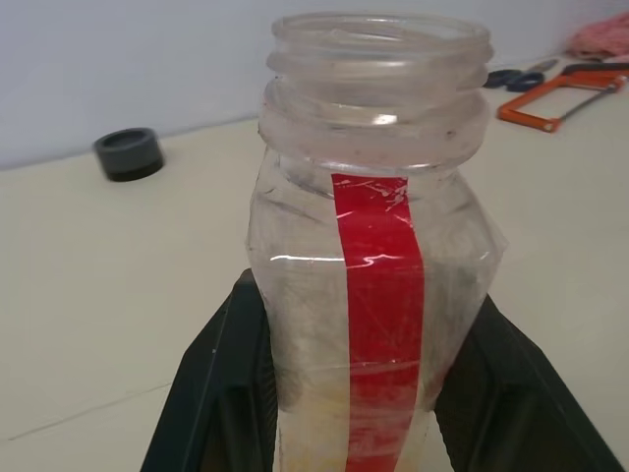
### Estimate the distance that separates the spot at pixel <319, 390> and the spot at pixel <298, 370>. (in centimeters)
approx. 0.5 centimeters

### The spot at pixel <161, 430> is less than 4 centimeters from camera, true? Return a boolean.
false

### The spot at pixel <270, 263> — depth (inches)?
approx. 2.5 inches

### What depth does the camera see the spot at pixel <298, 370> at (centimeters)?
approx. 6.7 centimeters

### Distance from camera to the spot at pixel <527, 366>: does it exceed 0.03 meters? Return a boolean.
true

